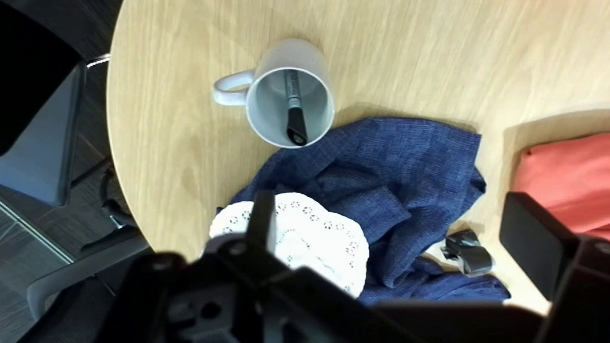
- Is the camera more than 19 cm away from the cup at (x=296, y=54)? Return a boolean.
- true
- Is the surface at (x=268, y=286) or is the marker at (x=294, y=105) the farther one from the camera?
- the marker at (x=294, y=105)
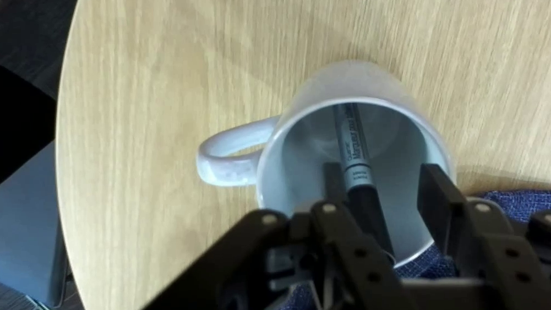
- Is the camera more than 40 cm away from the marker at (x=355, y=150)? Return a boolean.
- false
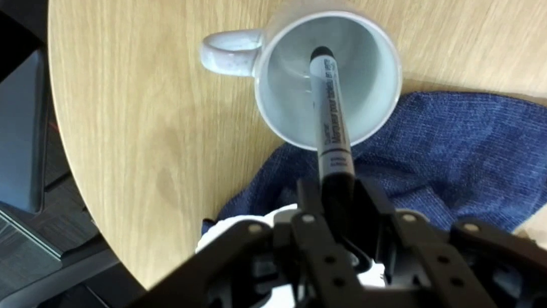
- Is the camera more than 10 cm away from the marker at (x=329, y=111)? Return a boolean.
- true
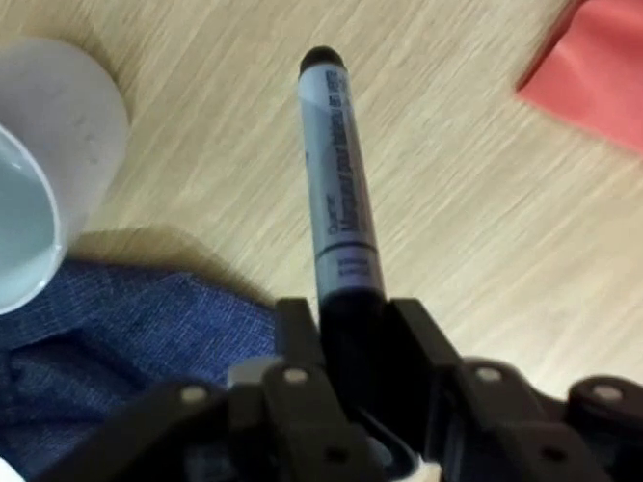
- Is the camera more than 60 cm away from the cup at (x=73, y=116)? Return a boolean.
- false
